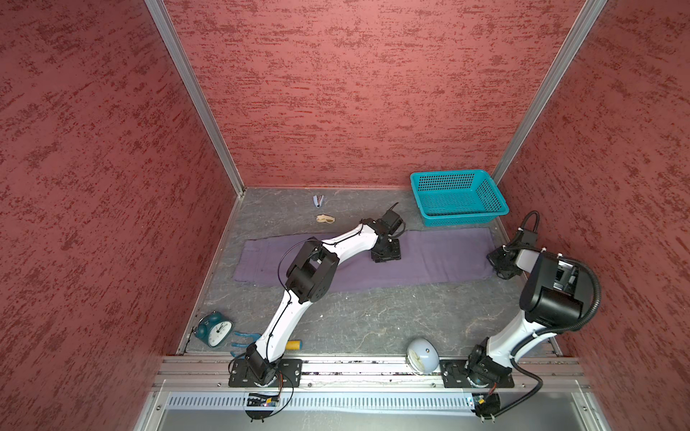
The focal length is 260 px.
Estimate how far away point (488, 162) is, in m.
1.163
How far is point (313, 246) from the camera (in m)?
0.600
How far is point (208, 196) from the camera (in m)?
1.017
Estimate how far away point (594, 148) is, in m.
0.732
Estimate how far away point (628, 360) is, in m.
0.642
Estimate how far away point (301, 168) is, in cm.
117.4
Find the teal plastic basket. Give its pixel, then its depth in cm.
(458, 196), 121.4 cm
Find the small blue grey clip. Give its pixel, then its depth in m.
(317, 199), 1.171 m
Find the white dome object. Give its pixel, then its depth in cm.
(421, 353), 71.6 cm
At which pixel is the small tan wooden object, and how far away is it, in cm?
(322, 218), 110.4 cm
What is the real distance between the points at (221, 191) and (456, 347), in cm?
106.9
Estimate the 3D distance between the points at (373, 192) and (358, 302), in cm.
53.7
